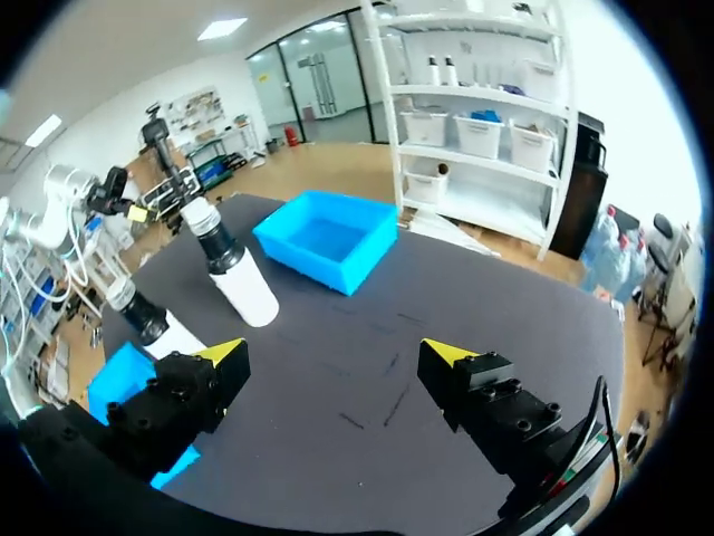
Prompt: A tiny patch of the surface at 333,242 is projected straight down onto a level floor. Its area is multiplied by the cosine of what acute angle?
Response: 3°

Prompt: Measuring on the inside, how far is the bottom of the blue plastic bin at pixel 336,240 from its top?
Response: 6.9 centimetres

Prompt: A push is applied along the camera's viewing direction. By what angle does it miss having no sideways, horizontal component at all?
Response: 46°

